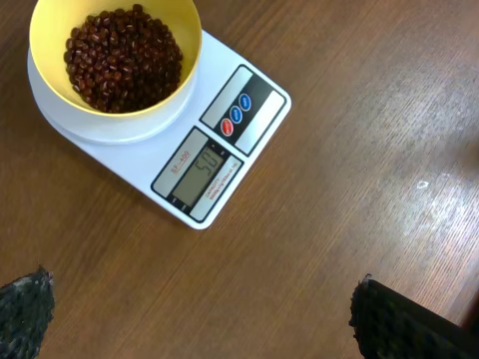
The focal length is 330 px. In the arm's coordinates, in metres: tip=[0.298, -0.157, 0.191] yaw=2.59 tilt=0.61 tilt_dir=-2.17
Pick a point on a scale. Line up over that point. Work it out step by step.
Scale: at (182, 153)
Spot straight below the gripper: (197, 250)
Gap right in the image ≈ -0.016 m
Gap up in the image ≈ 0.084 m
Image right, in the arm's axes = (cos(yaw), sin(yaw)) = (cos(2.59), sin(2.59)) = (-0.852, 0.524)
Image up, in the arm's axes = (-sin(yaw), cos(yaw)) = (-0.524, -0.852)
Move = gap right × image right + gap up × image up = -0.016 × (-0.852, 0.524) + 0.084 × (-0.524, -0.852) = (-0.030, -0.080) m
Target = tip + move = (0.298, -0.157) + (-0.030, -0.080) = (0.268, -0.237) m
Distance to move = √((-0.030)² + (-0.080)²) = 0.085 m
Lined up to begin with (within 0.02 m)? 0.085 ≥ 0.02, so no
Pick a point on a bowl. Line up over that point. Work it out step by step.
Bowl: at (60, 15)
Spot straight below the gripper: (197, 250)
Gap right in the image ≈ -0.108 m
Gap up in the image ≈ 0.177 m
Image right, in the arm's axes = (cos(yaw), sin(yaw)) = (cos(2.59), sin(2.59)) = (-0.852, 0.524)
Image up, in the arm's axes = (-sin(yaw), cos(yaw)) = (-0.524, -0.852)
Move = gap right × image right + gap up × image up = -0.108 × (-0.852, 0.524) + 0.177 × (-0.524, -0.852) = (-0.001, -0.207) m
Target = tip + move = (0.298, -0.157) + (-0.001, -0.207) = (0.297, -0.364) m
Distance to move = √((-0.001)² + (-0.207)²) = 0.207 m
Lined up to begin with (within 0.02 m)? 0.207 ≥ 0.02, so no
